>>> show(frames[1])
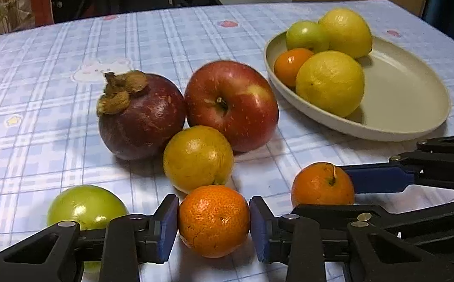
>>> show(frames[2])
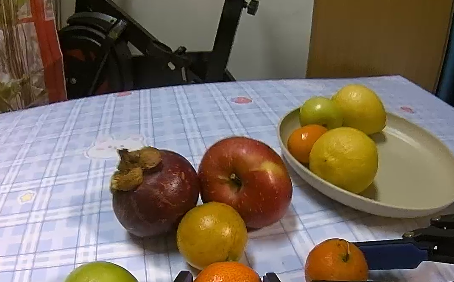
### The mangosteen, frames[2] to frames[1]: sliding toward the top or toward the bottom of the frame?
Toward the top

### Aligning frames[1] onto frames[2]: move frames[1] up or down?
Down

